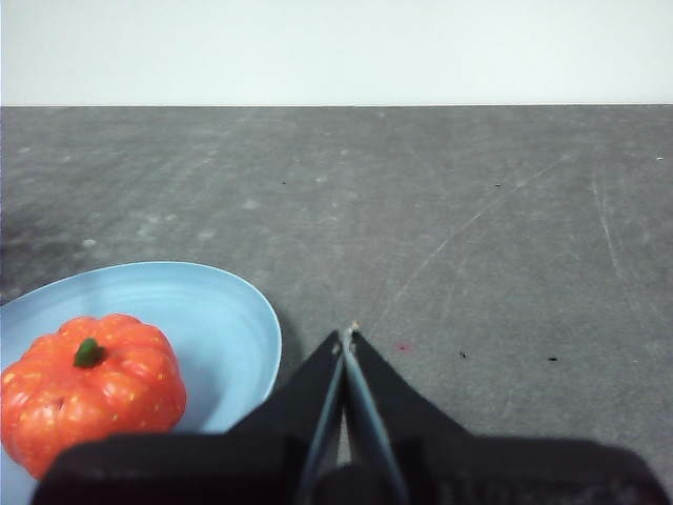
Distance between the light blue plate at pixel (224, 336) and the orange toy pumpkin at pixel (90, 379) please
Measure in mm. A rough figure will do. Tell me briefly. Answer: I'd say 104 millimetres.
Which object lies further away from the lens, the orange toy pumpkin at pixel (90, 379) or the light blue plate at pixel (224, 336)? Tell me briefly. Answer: It's the light blue plate.
